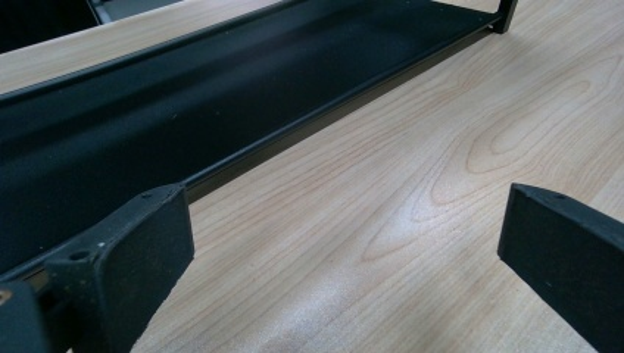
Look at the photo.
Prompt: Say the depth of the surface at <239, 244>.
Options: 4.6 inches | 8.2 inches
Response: 8.2 inches

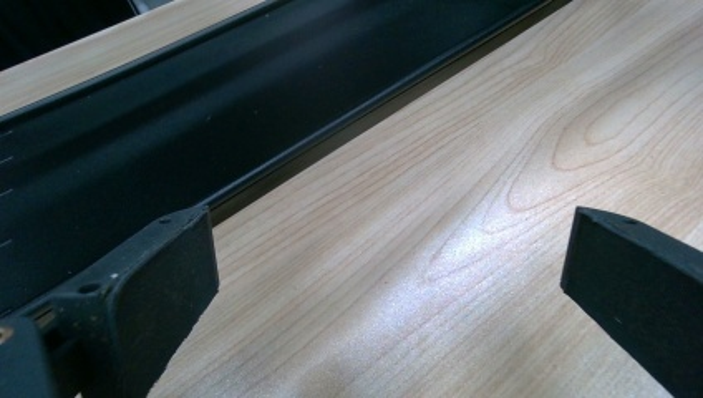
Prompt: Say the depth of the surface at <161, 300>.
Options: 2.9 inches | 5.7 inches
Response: 2.9 inches

